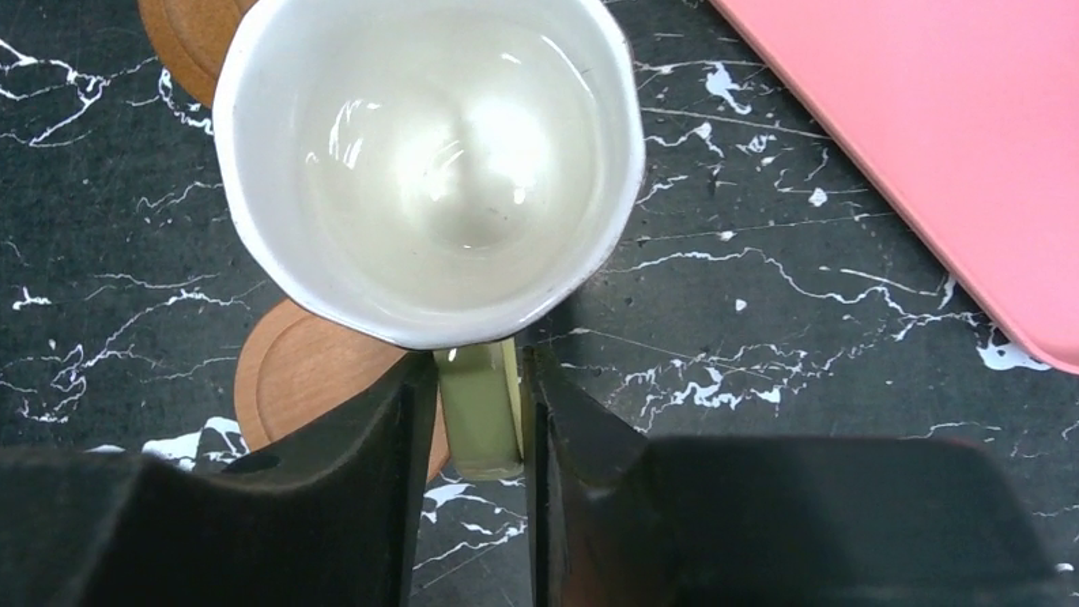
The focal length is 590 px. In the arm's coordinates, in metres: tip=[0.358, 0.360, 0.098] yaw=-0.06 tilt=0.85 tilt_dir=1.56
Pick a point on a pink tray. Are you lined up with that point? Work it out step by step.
Pink tray: pixel (919, 42)
Going straight down, the gripper lands at: (474, 356)
Offset right in the image ≈ 0.154 m
Offset up in the image ≈ 0.101 m
Image right, in the arm's axes = (cos(yaw), sin(yaw)) = (cos(-0.06), sin(-0.06)) = (0.998, -0.060)
Image up, in the arm's axes = (-sin(yaw), cos(yaw)) = (0.060, 0.998)
Move = offset right · image right + offset up · image up = 0.154 · (0.998, -0.060) + 0.101 · (0.060, 0.998) = (0.160, 0.092) m
Goal = tip + move = (0.358, 0.360) + (0.160, 0.092) = (0.518, 0.452) m
Distance to move = √(0.160² + 0.092²) = 0.185 m
Lined up (within 0.02 m)? 0.185 ≥ 0.02, so no
